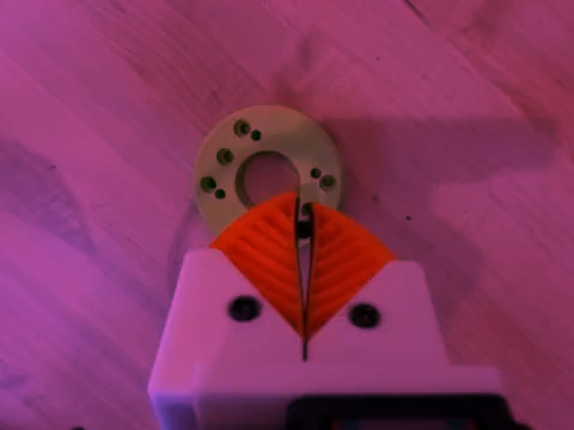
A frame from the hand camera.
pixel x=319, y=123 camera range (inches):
10.3
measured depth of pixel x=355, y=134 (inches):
10.3
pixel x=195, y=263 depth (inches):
6.4
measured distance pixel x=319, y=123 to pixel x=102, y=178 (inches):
5.5
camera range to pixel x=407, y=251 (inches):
10.7
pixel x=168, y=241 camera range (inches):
11.1
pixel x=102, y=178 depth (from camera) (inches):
10.9
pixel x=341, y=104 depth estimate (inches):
10.2
